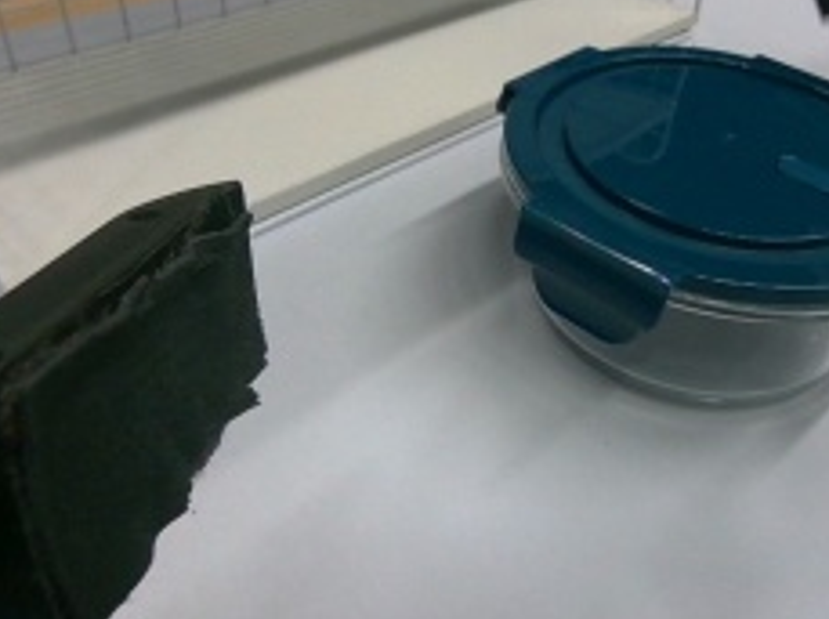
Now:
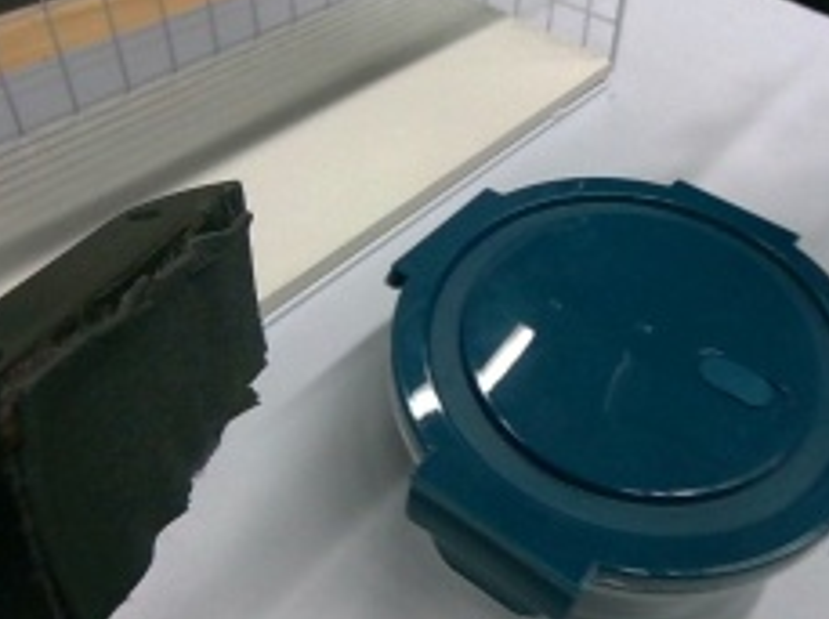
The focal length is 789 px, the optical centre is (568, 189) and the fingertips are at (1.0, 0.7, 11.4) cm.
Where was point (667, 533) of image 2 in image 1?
[749, 261]
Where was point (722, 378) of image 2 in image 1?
[799, 173]
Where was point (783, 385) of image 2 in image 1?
out of view
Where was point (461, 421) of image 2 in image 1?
[565, 179]
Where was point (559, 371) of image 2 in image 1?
[651, 155]
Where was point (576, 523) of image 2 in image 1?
[666, 246]
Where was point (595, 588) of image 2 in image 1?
[681, 301]
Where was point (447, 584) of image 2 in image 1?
[546, 351]
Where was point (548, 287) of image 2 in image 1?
[642, 107]
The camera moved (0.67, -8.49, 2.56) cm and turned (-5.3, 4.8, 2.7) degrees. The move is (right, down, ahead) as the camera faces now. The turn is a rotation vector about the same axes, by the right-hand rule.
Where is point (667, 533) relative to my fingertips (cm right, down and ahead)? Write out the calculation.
In image 1: (749, 261)
Lens distortion: small
With the camera's turn undone = (749, 261) rotated by (5.3, -4.8, -2.7) degrees = (681, 180)
Disparity in y = 180 - 533 = -353 px
Pixels from centre = 180 - 189 = -9 px
Depth = (focal length * move down - pixels from centre * move ahead) / disparity = (789 * (-8.49) - (-9) * 2.56) / (-353) = (-6698.61 - (-23.04)) / (-353) = -6675.57 / (-353) = 18.9 cm
Right of the camera = (x - centre x) * depth / focal length = (667 - 568) * 18.9 / 789 = 2.4 cm
Down from the camera = (y - centre y) * depth / focal length = (533 - 189) * 18.9 / 789 = 8.2 cm
Offset = (right, down, depth) - fingertips = (2.4, 8.2, 18.9) - (1.0, 0.7, 11.4) = (1.4, 7.5, 7.5) cm
Between the fingers? no
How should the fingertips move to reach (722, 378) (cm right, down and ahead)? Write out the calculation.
In image 1: (799, 173)
Lens distortion: small
With the camera's turn undone = (799, 173) rotated by (5.3, -4.8, -2.7) degrees = (727, 92)
Disparity in y = 92 - 378 = -286 px
Pixels from centre = 92 - 189 = -97 px
Depth = (focal length * move down - pixels from centre * move ahead) / disparity = (789 * (-8.49) - (-97) * 2.56) / (-286) = (-6698.61 - (-248.32)) / (-286) = -6450.29 / (-286) = 22.6 cm
Right of the camera = (x - centre x) * depth / focal length = (722 - 568) * 22.6 / 789 = 4.4 cm
Down from the camera = (y - centre y) * depth / focal length = (378 - 189) * 22.6 / 789 = 5.4 cm
Offset = (right, down, depth) - fingertips = (4.4, 5.4, 22.6) - (1.0, 0.7, 11.4) = (3.4, 4.7, 11.2) cm
Between the fingers? no
